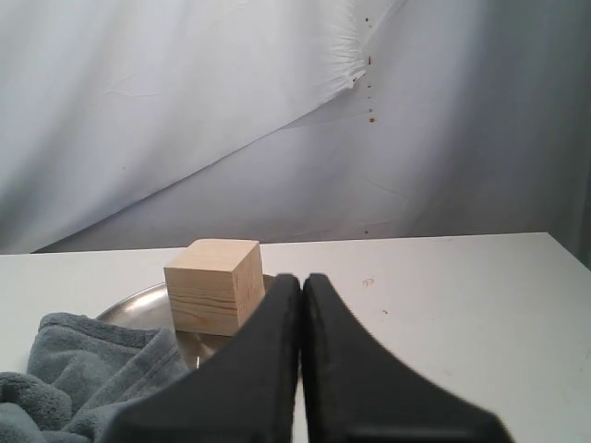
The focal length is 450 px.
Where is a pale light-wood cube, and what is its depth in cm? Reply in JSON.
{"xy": [214, 281], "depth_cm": 48.2}
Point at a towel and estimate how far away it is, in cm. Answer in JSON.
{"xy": [90, 366], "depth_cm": 42.3}
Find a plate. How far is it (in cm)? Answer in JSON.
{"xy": [144, 309], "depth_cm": 56.2}
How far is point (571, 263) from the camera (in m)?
0.612
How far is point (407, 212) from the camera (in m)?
0.984
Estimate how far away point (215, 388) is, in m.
0.064
